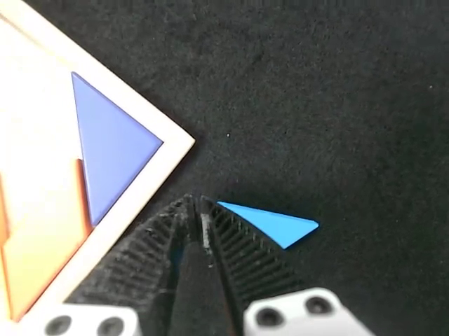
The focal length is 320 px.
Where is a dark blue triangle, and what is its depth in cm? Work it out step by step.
Pixel: (117, 146)
Edge pixels: (82, 149), (159, 139)
Size in pixels = sqrt((159 - 82)^2 + (149 - 139)^2) = 78 px
True size ≈ 3.4 cm
Distance = focal length * true size / size in pixels = 320 * 3.4 / 78 = 13.9 cm
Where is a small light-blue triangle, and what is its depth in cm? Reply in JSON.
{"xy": [284, 229], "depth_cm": 14.5}
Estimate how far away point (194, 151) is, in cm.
14.9
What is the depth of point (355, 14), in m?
0.152
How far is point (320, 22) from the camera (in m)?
0.151
